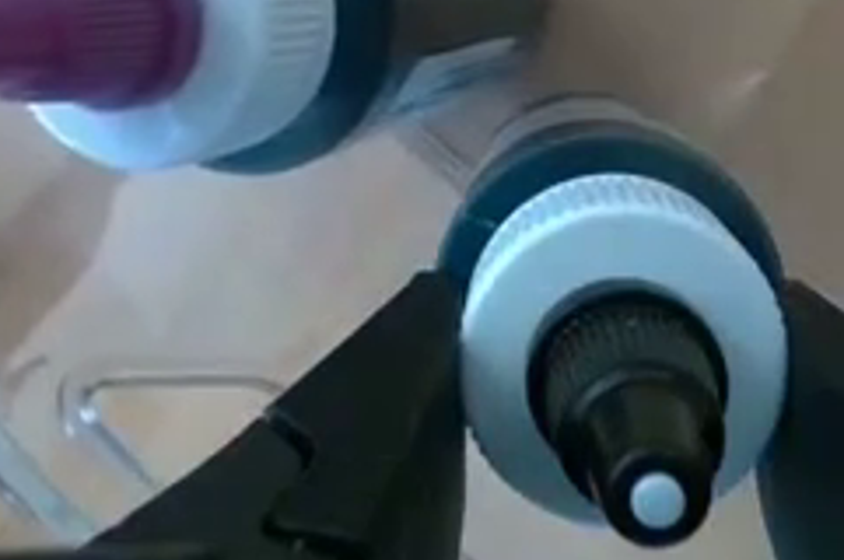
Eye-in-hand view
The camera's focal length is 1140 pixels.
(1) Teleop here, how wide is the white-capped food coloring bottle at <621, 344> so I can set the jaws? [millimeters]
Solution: About 33 mm across.
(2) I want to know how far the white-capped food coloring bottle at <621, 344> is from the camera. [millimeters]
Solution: Roughly 84 mm.
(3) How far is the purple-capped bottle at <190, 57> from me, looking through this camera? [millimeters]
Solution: 91 mm, roughly.
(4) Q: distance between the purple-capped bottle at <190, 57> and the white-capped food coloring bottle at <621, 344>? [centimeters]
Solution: Close to 4.1 cm.
